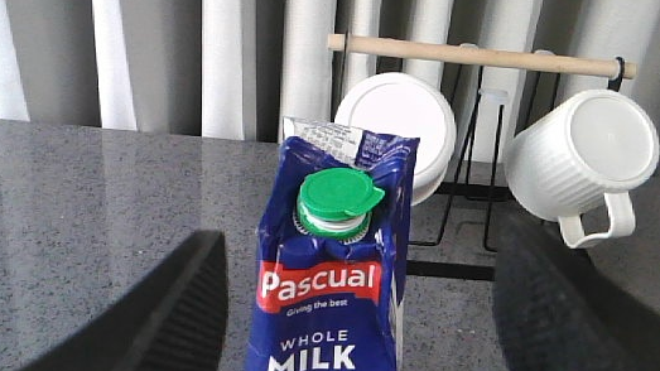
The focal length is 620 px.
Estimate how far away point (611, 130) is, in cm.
44.0
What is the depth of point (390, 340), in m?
0.26
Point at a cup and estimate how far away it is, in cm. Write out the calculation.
Location: (576, 160)
Endpoints: (551, 112), (633, 230)
Size in pixels = sqrt((633 - 551)**2 + (230 - 112)**2) = 144 px
Actual size ~ 9.7 cm
Depth = focal length * actual size / size in pixels = 620 * 9.7 / 144 = 41.8 cm
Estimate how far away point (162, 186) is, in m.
0.58
